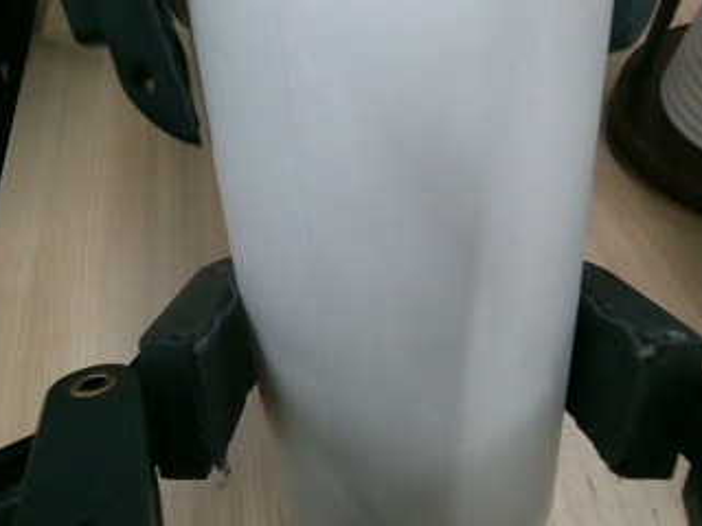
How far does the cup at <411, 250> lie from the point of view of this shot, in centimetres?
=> 5.9
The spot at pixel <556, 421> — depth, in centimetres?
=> 8.0
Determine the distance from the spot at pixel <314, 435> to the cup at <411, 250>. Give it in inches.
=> 1.4
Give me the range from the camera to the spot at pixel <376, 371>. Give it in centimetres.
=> 6.6
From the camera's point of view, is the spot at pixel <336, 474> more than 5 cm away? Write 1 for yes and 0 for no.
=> 1
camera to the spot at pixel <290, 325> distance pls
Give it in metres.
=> 0.069
